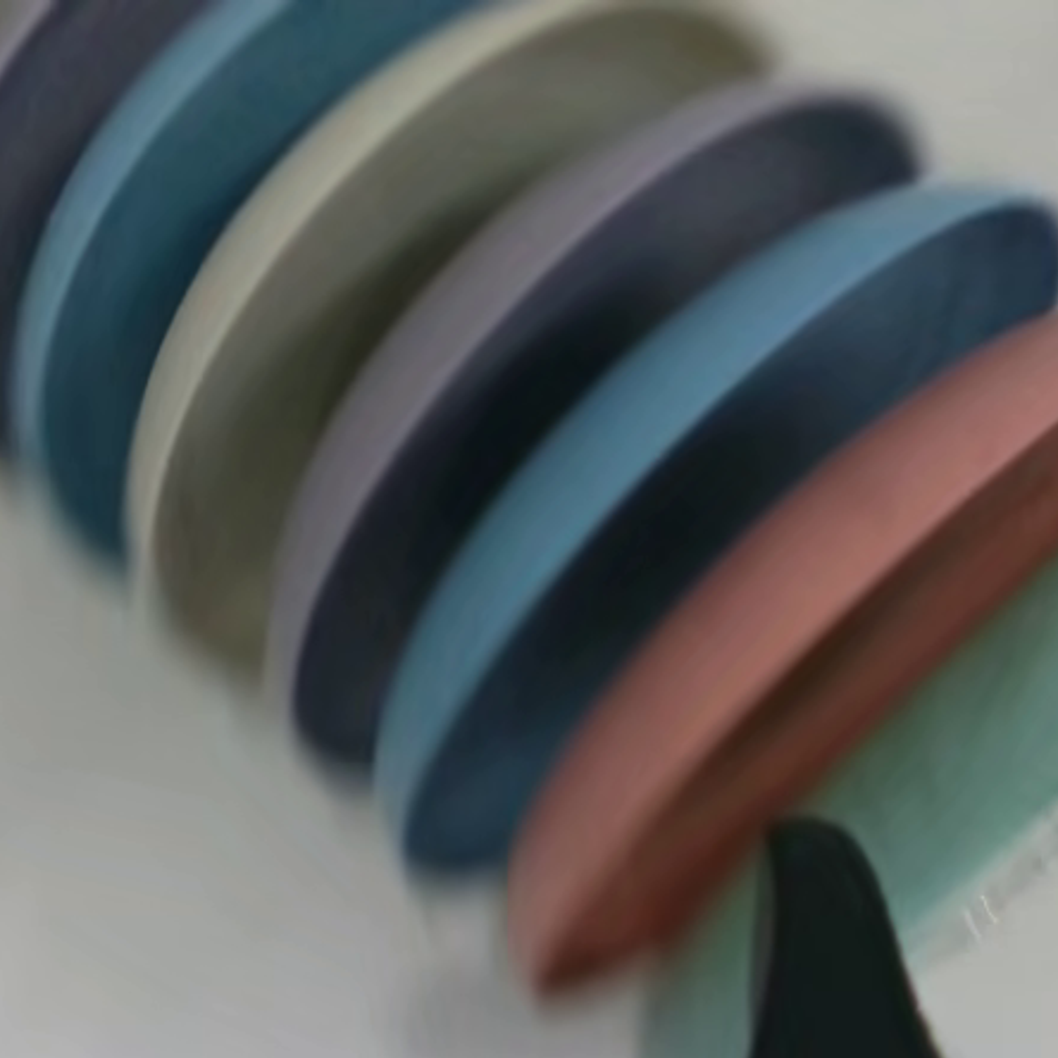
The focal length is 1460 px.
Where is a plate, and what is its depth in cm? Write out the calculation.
Location: (473, 704)
Edge pixels: (382, 789), (978, 189)
Size in pixels = √((978 - 382)² + (789 - 189)²) = 846 px
Real size ≈ 15.1 cm
Depth = focal length · real size / size in pixels = 1460 · 15.1 / 846 = 26.1 cm
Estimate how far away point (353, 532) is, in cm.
26.0
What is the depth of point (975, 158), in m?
0.470
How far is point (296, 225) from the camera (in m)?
0.267
